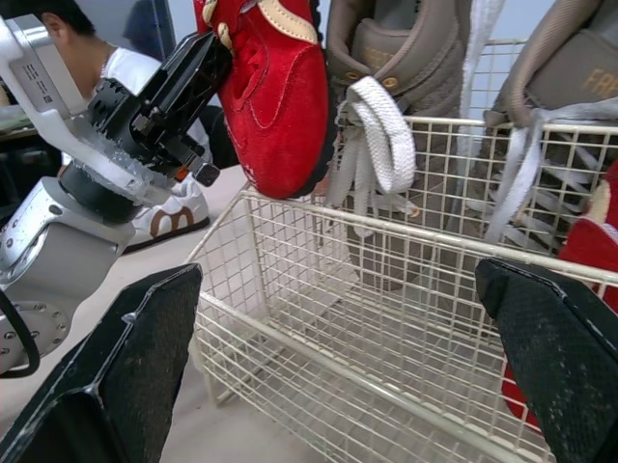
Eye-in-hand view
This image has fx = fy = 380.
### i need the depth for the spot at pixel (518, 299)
8.3 cm.

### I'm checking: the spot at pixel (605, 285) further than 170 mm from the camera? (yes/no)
No.

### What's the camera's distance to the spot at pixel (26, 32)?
15.7 cm.

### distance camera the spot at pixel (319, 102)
18.1 cm.

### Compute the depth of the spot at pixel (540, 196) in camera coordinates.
20.4 cm.

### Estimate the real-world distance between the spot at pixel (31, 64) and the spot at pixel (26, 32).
1.2 cm.

